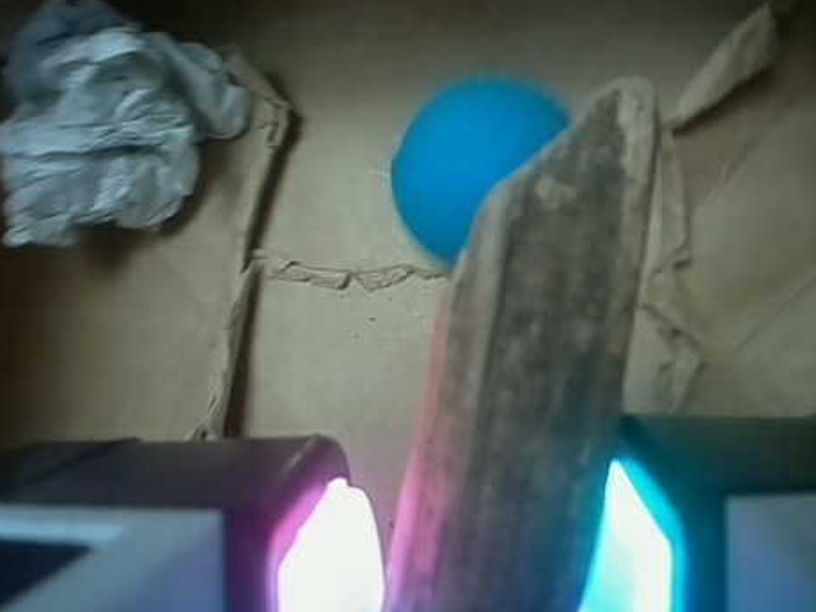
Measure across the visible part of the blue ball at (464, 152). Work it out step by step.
Real span ≈ 4.4 cm
Edge pixels: (405, 225), (521, 84)
Apparent span = sqrt((521 - 405)^2 + (225 - 84)^2) = 183 px
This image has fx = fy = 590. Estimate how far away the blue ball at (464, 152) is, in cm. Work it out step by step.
Depth = focal length * real span / apparent span = 590 * 4.4 / 183 = 14.2 cm
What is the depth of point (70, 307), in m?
0.167
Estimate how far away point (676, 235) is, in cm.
13.0
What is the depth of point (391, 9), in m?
0.150
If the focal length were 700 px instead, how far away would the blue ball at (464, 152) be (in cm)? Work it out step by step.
Depth = focal length * real span / apparent span = 700 * 4.4 / 183 = 16.8 cm
